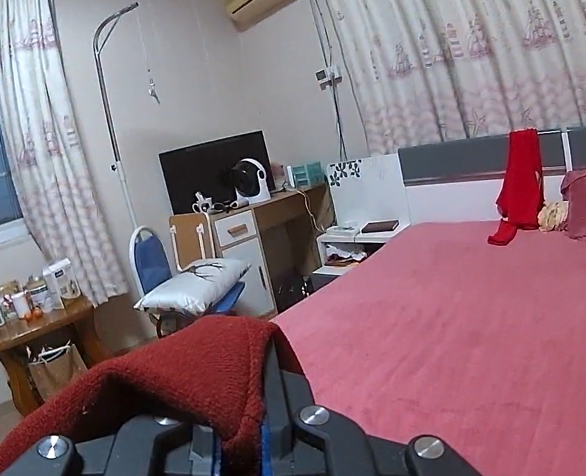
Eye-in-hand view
* **spatial distance the spot at pixel column 215, row 231 to the spot at pixel column 71, row 453 (meters):** 1.9
* **spatial distance the spot at pixel column 350, row 129 to the spot at pixel column 182, row 296 (meters):** 1.5
* **spatial distance the spot at pixel column 8, row 265 to the spot at pixel column 130, row 162 (meters):** 0.9
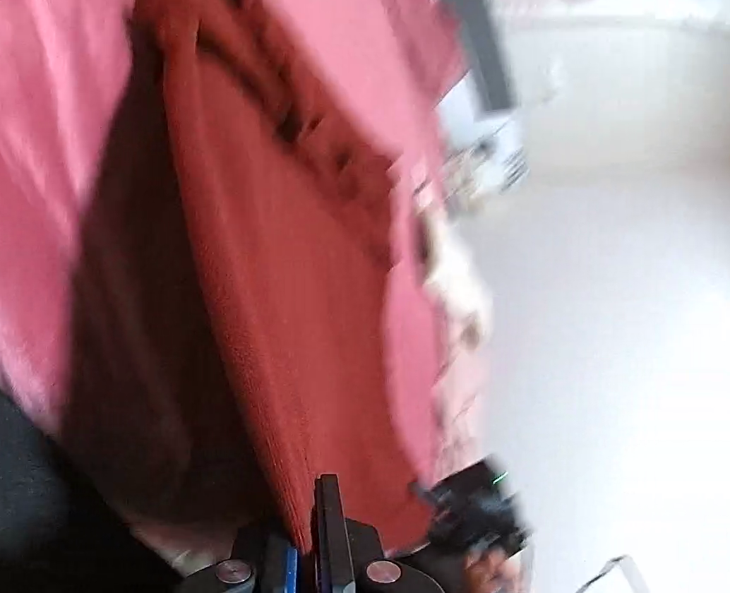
* **spatial distance the spot at pixel column 531, row 461 to the spot at pixel column 486, row 211 (meters):** 1.4
* **spatial distance the spot at pixel column 534, row 126 to the spot at pixel column 515, row 58 (meters):** 0.4
* **spatial distance the spot at pixel column 504, row 421 to the spot at pixel column 597, row 159 (meters):** 1.7
